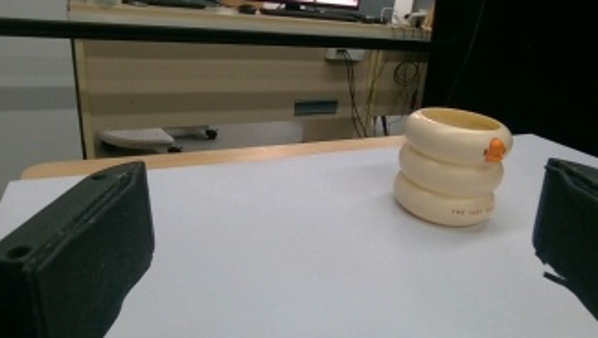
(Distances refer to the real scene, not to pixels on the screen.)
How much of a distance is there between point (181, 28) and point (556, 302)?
1.056m

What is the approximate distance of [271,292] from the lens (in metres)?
0.289

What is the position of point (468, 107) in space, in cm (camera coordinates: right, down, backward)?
(66.9, -24.5, -156.1)

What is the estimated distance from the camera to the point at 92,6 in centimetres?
120.5

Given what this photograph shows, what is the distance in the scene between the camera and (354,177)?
1.606 feet

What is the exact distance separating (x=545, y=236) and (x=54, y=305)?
9.4 cm

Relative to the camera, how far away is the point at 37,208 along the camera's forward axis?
1.179 feet

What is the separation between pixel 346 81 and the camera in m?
1.752

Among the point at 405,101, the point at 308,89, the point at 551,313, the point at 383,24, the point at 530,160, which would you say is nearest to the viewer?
the point at 551,313

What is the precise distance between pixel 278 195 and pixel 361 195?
0.301 feet

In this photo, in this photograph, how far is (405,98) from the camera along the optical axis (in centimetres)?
194.0

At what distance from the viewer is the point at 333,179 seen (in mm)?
477

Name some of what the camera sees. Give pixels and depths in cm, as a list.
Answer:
- cup (451, 166): 37.2 cm

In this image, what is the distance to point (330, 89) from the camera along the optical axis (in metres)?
1.733

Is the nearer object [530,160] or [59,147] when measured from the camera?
[530,160]

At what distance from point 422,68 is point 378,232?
1.717 metres

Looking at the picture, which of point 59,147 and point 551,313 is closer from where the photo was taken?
point 551,313

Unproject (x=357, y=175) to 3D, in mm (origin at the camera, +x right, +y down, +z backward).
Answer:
(73, 7, -495)
